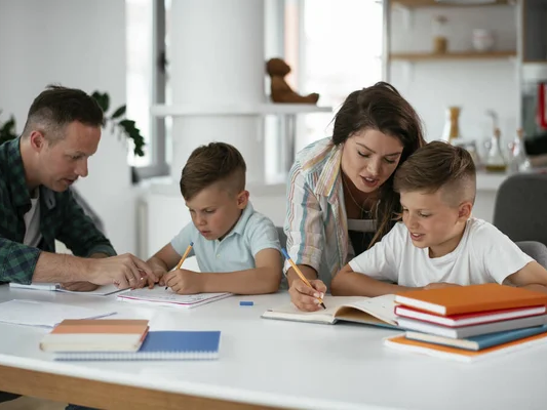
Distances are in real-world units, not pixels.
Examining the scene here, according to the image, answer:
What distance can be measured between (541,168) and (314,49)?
2.49 m

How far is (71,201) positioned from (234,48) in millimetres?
1453

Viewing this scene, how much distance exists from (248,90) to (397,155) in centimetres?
183

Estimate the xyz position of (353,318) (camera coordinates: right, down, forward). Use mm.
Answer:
(154, 218, 1627)

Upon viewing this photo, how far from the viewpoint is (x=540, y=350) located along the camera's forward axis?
4.76ft

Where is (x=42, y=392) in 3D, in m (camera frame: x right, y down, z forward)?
(-0.38, 0.31, 1.40)

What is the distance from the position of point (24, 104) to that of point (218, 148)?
204 cm

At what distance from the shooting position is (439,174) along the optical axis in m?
1.86

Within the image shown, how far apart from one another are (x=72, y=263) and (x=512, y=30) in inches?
196

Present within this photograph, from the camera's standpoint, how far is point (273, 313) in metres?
1.72

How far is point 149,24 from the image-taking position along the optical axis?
539 centimetres

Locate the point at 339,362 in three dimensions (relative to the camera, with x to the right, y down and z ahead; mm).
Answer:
(105, 253, 1361)

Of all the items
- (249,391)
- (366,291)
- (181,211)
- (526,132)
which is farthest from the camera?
(526,132)

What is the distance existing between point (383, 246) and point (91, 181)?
2763mm

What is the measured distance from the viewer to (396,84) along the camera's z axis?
6.56 metres

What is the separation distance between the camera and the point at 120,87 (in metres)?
4.67

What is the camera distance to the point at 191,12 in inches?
146

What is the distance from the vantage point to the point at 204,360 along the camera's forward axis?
137 centimetres

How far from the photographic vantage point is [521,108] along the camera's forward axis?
5.89 metres

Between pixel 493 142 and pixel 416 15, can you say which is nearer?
pixel 493 142

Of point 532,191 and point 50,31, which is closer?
point 532,191

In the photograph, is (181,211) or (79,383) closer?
(79,383)

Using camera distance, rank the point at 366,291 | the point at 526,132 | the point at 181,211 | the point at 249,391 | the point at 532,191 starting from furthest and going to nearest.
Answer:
the point at 526,132, the point at 181,211, the point at 532,191, the point at 366,291, the point at 249,391
